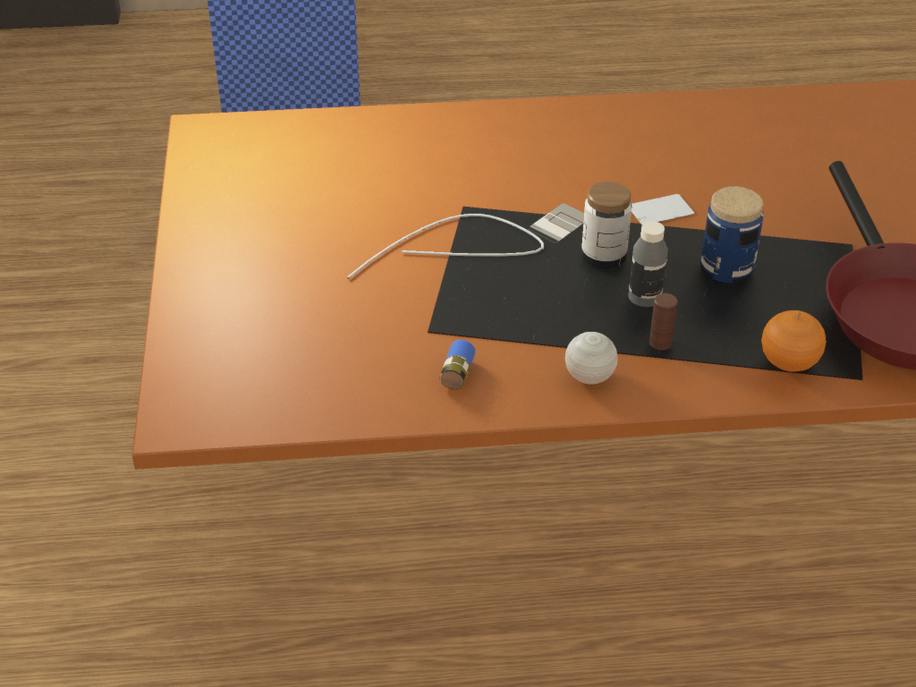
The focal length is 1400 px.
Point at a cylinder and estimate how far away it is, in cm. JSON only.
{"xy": [663, 321], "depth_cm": 180.9}
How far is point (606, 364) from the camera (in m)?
1.76
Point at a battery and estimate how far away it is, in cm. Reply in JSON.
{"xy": [457, 364], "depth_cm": 177.6}
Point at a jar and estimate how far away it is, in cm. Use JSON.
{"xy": [606, 224], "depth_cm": 191.6}
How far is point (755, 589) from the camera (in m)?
2.65
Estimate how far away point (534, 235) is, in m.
2.03
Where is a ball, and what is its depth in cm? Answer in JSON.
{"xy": [591, 358], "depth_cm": 175.1}
